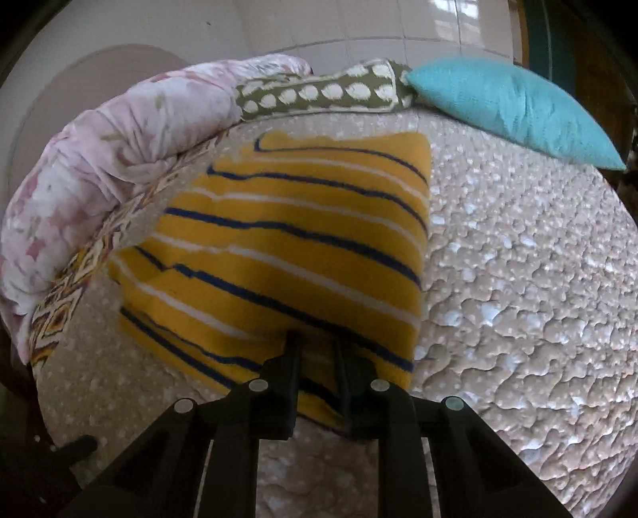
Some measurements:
> How far does the camera sit from pixel <302, 81> in centimetres? Round it.
Roughly 39cm.
> Say which is more distant from the camera: the beige quilted bedspread at <518, 299> or pixel <391, 104>.
That would be pixel <391, 104>.
> Find the distance between pixel <207, 295> and the beige quilted bedspread at <518, 299>. Answer in centimetres. Round it.
It's about 20cm.
> Depth of pixel <207, 295> from the viewer in centimetres? Round it.
Maybe 12cm.
> How far off is pixel <327, 268> from whoever took this picture in centimetres? Round it.
Close to 12cm.
> What's the as-the-crow-flies distance from pixel <327, 268> to pixel <206, 160> in centimetres? Round it.
Close to 42cm.
> Depth to pixel <206, 160>, please. Answer in centimetres. Round it.
The depth is 41cm.
